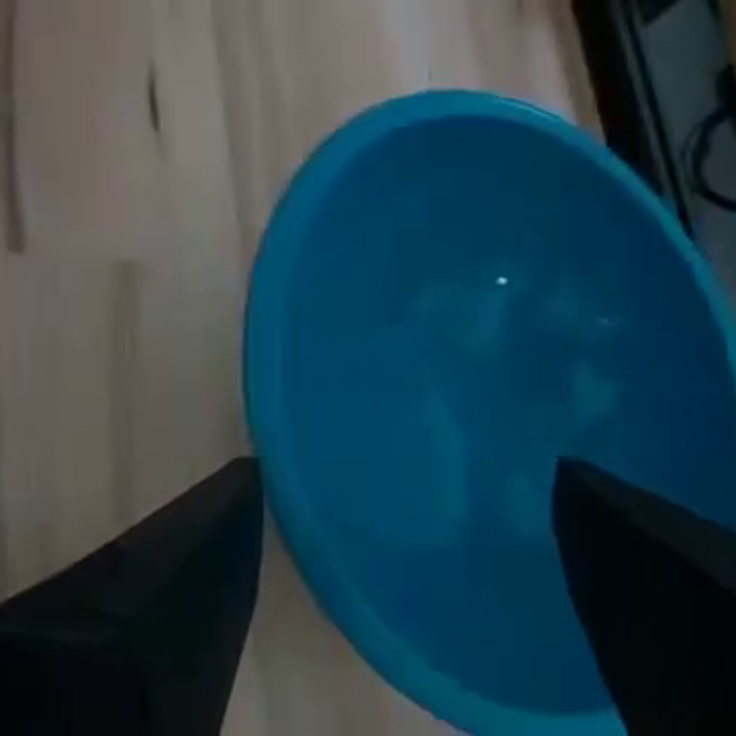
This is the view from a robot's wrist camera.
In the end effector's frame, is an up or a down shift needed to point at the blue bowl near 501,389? down
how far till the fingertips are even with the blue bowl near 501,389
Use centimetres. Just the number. 9.7
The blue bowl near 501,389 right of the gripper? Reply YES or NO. YES.
